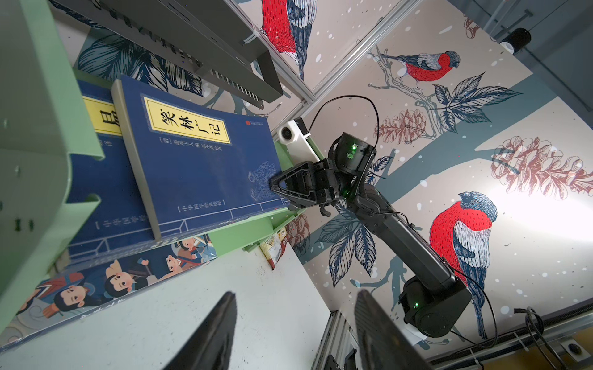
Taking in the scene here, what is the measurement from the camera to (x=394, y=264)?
2.523ft

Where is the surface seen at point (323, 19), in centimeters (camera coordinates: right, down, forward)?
(8.0, -43.1, 59.7)

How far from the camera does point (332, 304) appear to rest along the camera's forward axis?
34.69 inches

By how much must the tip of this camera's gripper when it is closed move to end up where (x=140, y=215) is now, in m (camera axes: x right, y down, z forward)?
(-0.112, -0.027, 0.058)

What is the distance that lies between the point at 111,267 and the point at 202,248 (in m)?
0.12

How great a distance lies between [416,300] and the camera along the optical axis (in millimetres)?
429

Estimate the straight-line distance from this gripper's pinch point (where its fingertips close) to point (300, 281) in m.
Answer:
0.75

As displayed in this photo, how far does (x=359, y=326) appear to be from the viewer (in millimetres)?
89

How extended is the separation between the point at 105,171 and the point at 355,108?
79.6 cm

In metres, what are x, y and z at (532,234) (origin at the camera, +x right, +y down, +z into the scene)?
(0.705, 0.151, 0.618)

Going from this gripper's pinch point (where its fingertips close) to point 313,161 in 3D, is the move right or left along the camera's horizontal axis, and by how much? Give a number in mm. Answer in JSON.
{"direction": "right", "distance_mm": 32}

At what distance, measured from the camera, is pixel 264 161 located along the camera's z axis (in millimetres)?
307

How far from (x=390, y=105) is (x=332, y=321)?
2.577 ft

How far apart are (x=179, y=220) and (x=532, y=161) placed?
0.90 meters

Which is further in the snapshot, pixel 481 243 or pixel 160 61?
pixel 481 243

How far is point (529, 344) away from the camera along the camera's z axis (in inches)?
24.51

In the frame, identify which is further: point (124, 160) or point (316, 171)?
point (316, 171)

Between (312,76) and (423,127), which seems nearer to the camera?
(423,127)

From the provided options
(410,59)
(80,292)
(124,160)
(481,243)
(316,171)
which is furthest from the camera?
(410,59)

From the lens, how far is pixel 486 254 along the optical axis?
26.13 inches

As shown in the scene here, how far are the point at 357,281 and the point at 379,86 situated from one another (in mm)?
704

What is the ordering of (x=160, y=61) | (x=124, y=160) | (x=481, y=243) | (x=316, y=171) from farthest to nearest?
(x=481, y=243) → (x=160, y=61) → (x=316, y=171) → (x=124, y=160)

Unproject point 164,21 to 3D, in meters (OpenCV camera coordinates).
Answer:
(-0.143, -0.163, 0.228)

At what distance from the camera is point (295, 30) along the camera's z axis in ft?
1.88

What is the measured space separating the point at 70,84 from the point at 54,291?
8.42 inches

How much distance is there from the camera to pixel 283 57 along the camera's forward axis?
0.62 metres

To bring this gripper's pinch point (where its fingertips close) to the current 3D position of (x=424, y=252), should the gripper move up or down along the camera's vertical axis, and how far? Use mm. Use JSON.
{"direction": "down", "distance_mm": 76}
